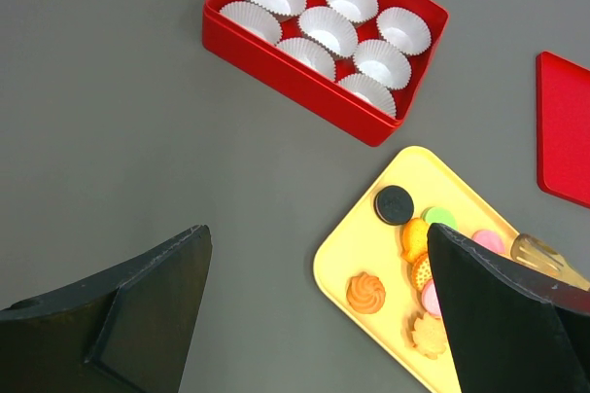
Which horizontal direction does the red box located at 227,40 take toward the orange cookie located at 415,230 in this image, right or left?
right
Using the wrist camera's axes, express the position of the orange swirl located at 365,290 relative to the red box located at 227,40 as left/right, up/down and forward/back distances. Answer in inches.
right: 5.7, down: 10.3 and back: 0.8
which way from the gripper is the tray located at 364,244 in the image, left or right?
right
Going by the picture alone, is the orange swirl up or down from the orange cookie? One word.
down
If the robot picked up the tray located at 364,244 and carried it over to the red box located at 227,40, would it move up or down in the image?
up
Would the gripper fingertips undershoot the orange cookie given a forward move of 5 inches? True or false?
true
